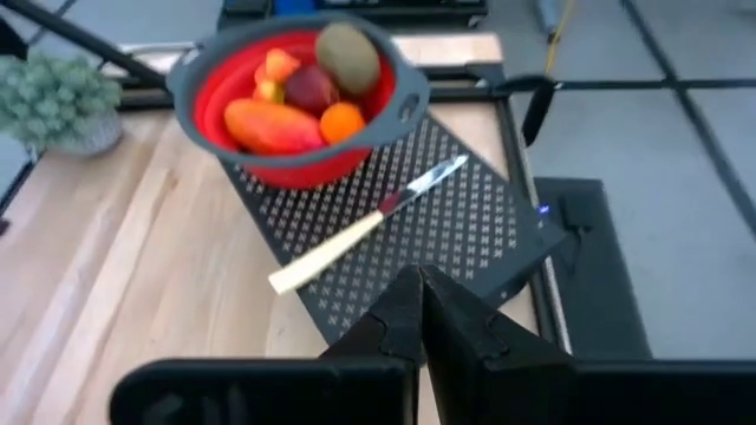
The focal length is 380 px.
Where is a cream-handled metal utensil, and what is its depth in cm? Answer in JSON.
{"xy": [302, 269], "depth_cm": 31.2}
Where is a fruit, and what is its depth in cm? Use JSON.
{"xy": [272, 128], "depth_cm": 33.4}
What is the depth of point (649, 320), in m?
1.261
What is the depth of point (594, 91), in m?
1.869
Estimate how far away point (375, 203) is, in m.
0.356
